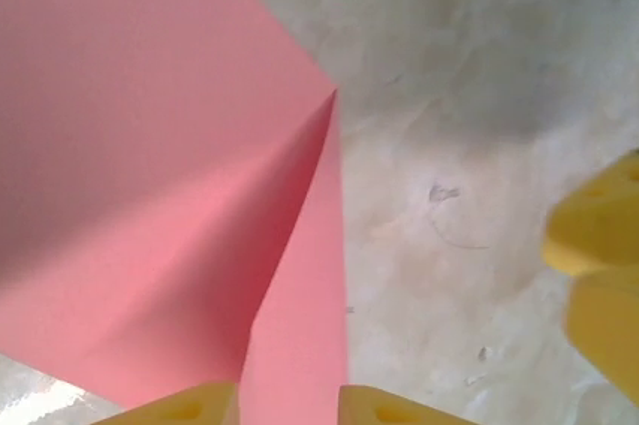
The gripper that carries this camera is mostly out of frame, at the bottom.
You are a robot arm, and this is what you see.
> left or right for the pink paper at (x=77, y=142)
Left.
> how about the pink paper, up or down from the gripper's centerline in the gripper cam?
Up.
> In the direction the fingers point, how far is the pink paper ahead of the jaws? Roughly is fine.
48 mm.
